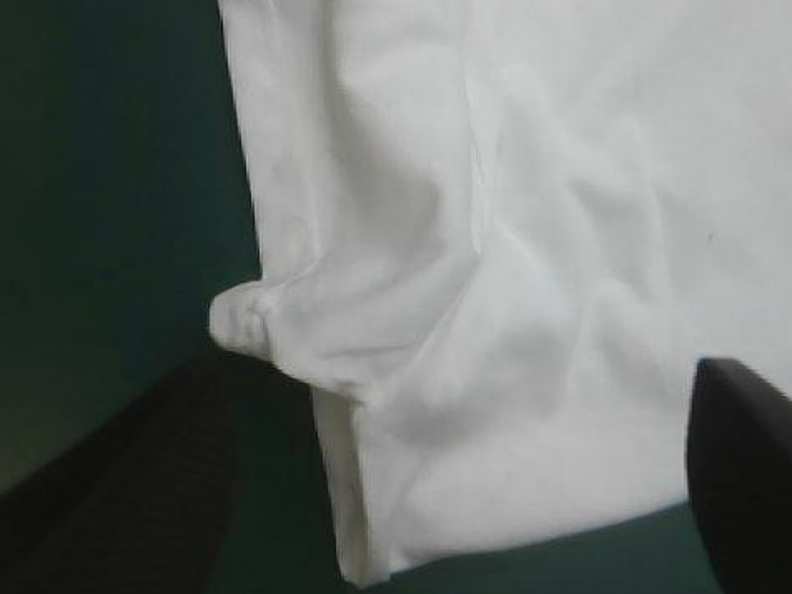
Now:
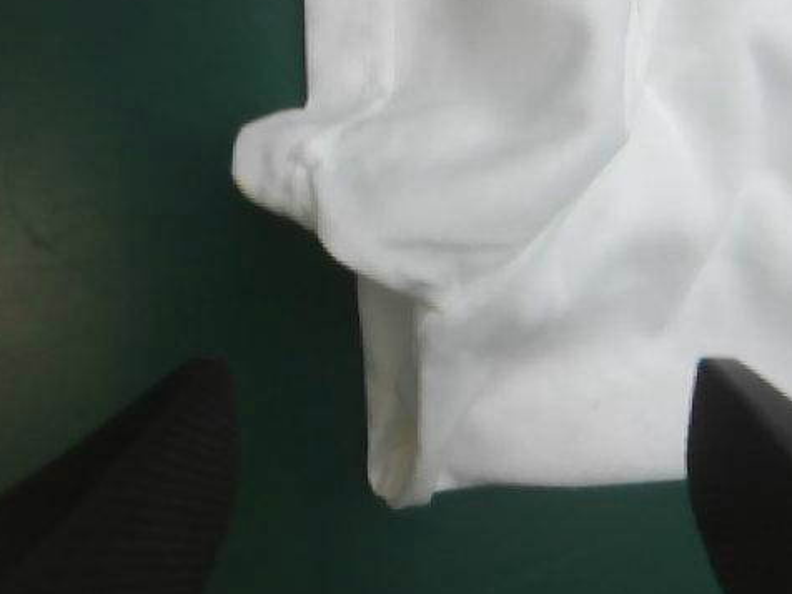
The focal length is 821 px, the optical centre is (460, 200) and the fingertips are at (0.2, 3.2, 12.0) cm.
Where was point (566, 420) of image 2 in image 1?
[487, 494]
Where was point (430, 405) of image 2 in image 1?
[370, 485]
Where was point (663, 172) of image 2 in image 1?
[523, 285]
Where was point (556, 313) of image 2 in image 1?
[456, 397]
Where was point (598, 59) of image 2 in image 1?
[446, 207]
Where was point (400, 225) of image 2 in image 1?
[327, 341]
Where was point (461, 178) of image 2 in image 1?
[367, 303]
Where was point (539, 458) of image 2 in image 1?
[471, 527]
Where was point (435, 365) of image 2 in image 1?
[368, 449]
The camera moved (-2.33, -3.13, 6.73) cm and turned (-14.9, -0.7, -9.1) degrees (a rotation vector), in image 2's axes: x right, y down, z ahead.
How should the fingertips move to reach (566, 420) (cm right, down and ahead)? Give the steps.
Match in image 1: (487, 494)
Lens distortion: small
Without the rotation = (487, 494) rotated by (14.9, 0.7, 9.1) degrees = (467, 271)
Shift in y = 271 - 420 = -149 px
Pixels from centre = 271 - 200 = 71 px
Depth = (focal length × move down - pixels from centre × move ahead) / shift = (821 × (-3.13) - 71 × 6.73) / (-149) = (-2569.73 - 477.83) / (-149) = -3047.56 / (-149) = 20.5 cm
Right of the camera = (x - centre x) × depth / focal length = (566 - 460) × 20.5 / 821 = 2.6 cm
Down from the camera = (y - centre y) × depth / focal length = (420 - 200) × 20.5 / 821 = 5.5 cm
Offset = (right, down, depth) - fingertips = (2.6, 5.5, 20.5) - (0.2, 3.2, 12.0) = (2.4, 2.3, 8.5) cm
Would the fingertips close on that exact spot? no
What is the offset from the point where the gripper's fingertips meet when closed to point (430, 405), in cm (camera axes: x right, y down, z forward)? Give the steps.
Match in image 1: (370, 485)
Lens distortion: small
Without the rotation = (370, 485) rotated by (14.9, 0.7, 9.1) degrees = (359, 246)
Shift in y = 246 - 405 = -159 px
Pixels from centre = 246 - 200 = 46 px
Depth = (focal length × move down - pixels from centre × move ahead) / shift = (821 × (-3.13) - 46 × 6.73) / (-159) = (-2569.73 - 309.58) / (-159) = -2879.31 / (-159) = 18.1 cm
Right of the camera = (x - centre x) × depth / focal length = (430 - 460) × 18.1 / 821 = -0.7 cm
Down from the camera = (y - centre y) × depth / focal length = (405 - 200) × 18.1 / 821 = 4.5 cm
Offset = (right, down, depth) - fingertips = (-0.7, 4.5, 18.1) - (0.2, 3.2, 12.0) = (-0.9, 1.3, 6.1) cm
Would the fingertips close on that exact spot? no
